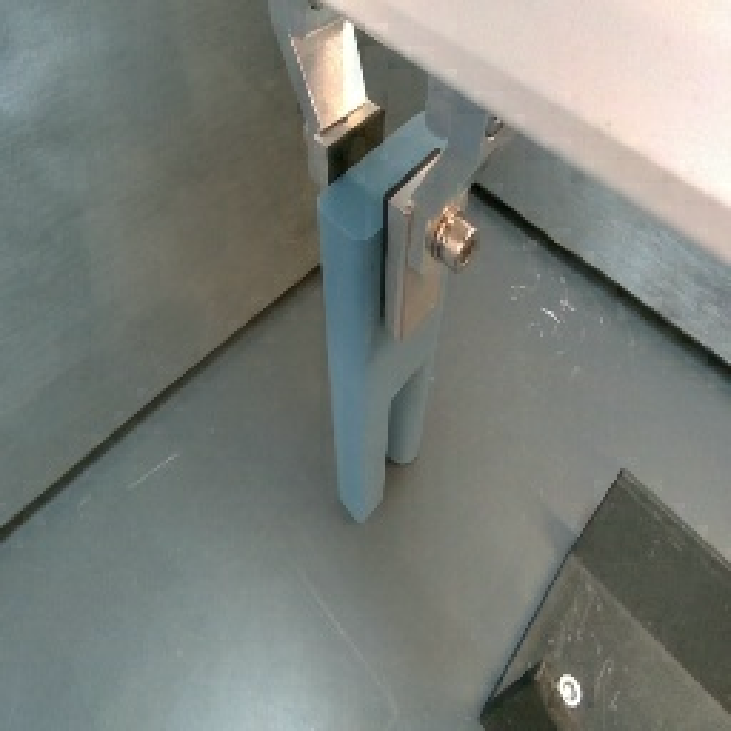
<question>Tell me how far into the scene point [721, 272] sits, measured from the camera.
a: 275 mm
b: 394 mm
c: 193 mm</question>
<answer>a: 275 mm</answer>
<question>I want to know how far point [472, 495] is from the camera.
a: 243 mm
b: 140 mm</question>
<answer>a: 243 mm</answer>
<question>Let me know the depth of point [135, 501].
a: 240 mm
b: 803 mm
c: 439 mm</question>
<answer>a: 240 mm</answer>
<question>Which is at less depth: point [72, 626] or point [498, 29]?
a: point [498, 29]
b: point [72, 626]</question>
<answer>a: point [498, 29]</answer>
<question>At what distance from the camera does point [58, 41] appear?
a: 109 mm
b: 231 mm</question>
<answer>b: 231 mm</answer>
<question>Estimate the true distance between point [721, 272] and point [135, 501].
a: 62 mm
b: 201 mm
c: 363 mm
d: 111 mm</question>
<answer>c: 363 mm</answer>
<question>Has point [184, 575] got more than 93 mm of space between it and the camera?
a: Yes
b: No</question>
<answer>a: Yes</answer>
